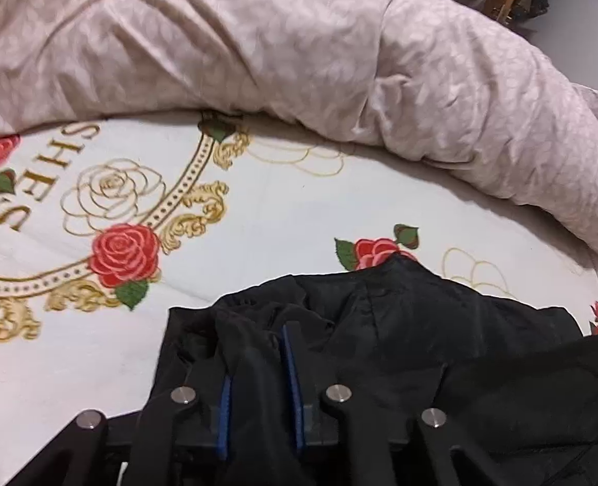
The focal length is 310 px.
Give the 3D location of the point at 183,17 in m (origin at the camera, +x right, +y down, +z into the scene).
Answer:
(-0.118, -0.254, 0.266)

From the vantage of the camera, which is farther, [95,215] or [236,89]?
[236,89]

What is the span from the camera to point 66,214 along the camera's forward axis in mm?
232

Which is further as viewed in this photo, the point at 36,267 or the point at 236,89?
the point at 236,89

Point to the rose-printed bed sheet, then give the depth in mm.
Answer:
[288,219], 303 mm

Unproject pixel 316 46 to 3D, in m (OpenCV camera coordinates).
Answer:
(0.026, -0.220, 0.303)

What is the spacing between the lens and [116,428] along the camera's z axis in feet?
0.20

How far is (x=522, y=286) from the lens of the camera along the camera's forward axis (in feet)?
1.19

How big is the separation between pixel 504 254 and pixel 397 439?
0.43 metres

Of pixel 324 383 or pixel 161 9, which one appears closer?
pixel 324 383

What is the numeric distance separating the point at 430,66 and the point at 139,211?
0.39 metres

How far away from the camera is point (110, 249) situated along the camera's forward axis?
228 mm

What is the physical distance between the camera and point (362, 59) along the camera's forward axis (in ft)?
1.05

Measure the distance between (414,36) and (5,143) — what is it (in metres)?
0.54

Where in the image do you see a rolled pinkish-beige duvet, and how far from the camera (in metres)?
(212,35), 0.277 metres

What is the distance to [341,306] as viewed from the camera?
0.595ft

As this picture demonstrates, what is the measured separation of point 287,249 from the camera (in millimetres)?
281

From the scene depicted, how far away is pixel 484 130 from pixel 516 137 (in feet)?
0.20

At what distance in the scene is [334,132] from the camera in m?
0.39
